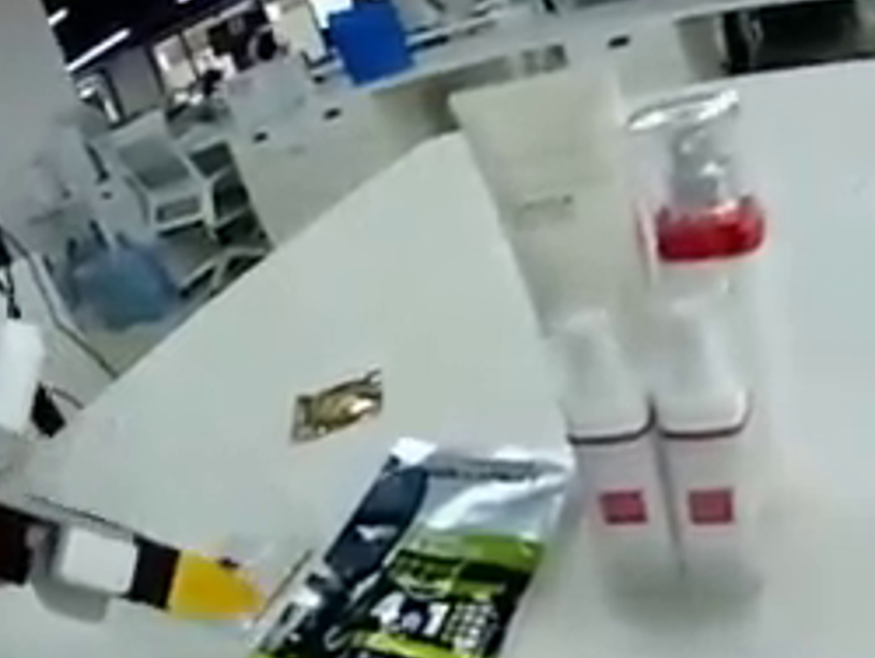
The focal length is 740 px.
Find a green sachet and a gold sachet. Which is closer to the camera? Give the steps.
Green sachet: pixel (421, 565), depth ~ 32.3 cm
Gold sachet: pixel (334, 400), depth ~ 50.3 cm
Compare the depths: 32.3 < 50.3
Answer: green sachet
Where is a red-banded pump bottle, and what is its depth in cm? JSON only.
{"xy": [708, 232], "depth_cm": 22.7}
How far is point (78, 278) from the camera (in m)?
3.454
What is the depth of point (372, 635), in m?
0.296
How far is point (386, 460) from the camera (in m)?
0.407
